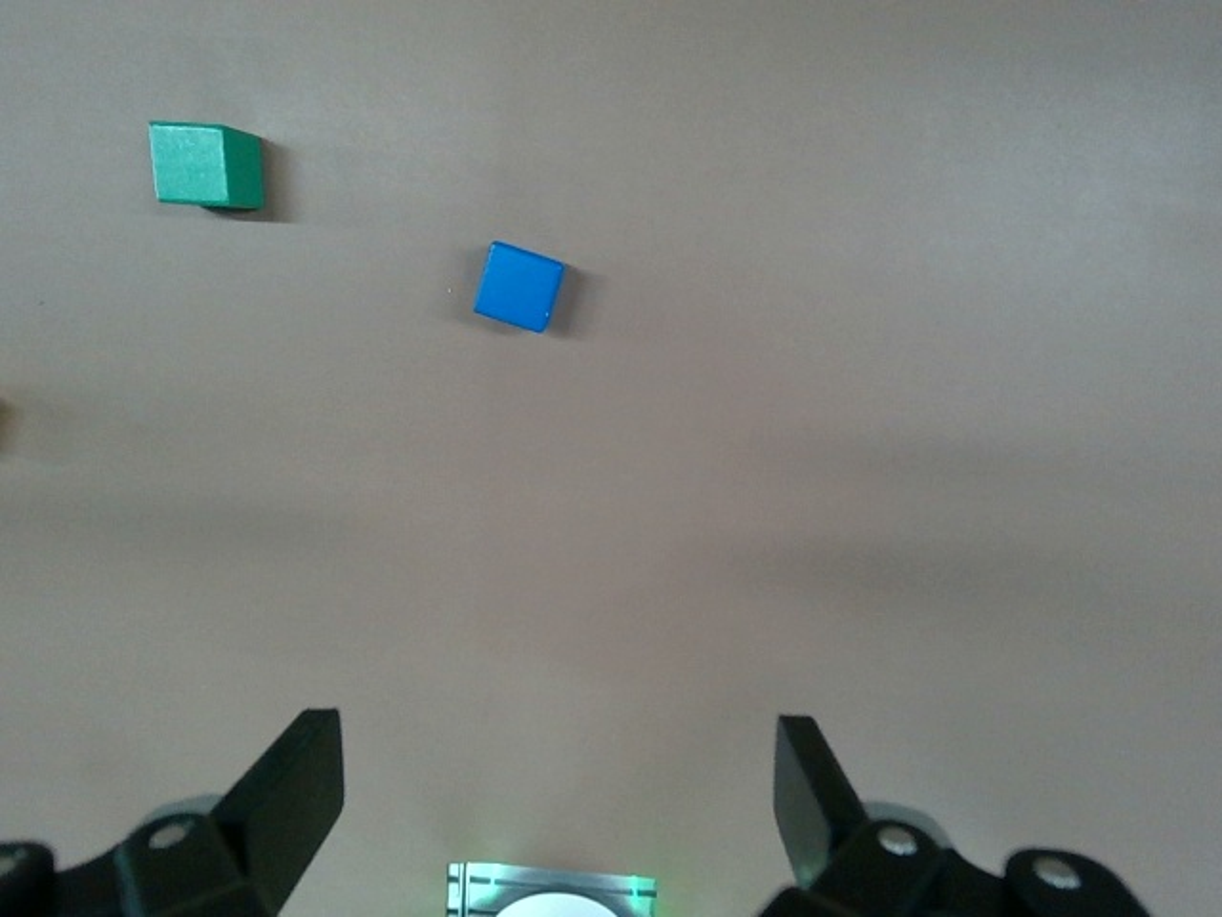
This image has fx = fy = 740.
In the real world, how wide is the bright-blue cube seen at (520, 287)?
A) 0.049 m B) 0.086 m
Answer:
A
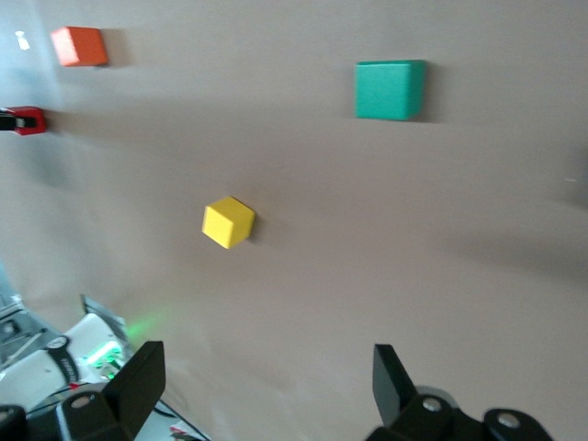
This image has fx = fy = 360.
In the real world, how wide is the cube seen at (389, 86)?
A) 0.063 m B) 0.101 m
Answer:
A
